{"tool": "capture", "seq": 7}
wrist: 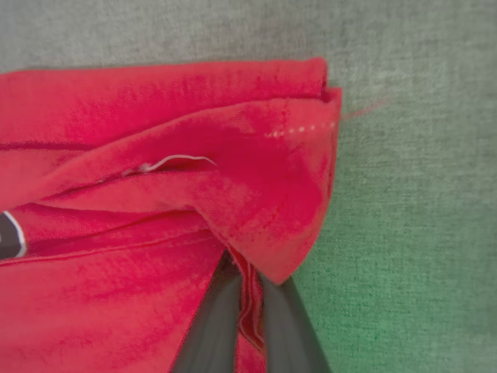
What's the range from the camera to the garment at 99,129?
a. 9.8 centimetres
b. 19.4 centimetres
a
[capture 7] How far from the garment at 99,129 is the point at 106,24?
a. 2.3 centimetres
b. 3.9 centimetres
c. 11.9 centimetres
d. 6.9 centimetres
b
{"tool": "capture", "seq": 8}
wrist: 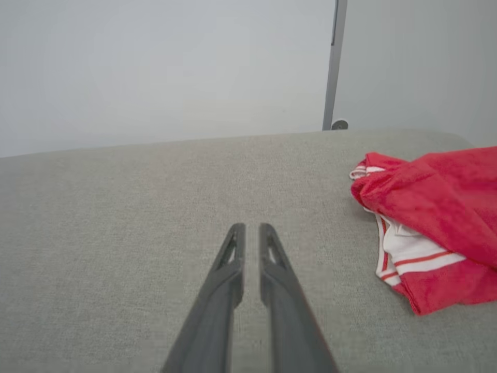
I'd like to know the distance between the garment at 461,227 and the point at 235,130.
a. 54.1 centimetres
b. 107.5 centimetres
a
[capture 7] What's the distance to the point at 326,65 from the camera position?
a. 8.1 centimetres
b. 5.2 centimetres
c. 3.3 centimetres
a
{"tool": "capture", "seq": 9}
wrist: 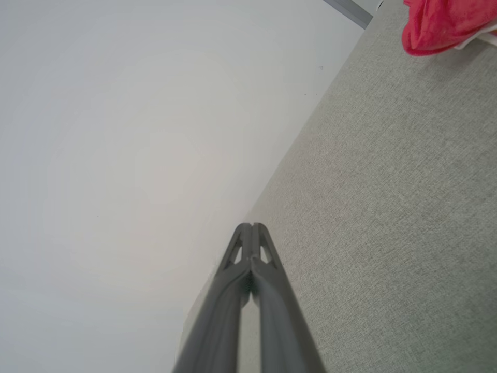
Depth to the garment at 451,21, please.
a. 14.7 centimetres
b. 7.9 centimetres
a
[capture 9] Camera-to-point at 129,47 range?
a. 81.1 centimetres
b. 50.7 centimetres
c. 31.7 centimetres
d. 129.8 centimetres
b
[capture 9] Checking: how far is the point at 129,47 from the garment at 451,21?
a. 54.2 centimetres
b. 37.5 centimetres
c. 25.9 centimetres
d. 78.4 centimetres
a
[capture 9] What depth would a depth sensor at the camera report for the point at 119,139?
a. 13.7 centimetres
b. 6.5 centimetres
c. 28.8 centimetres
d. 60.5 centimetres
d
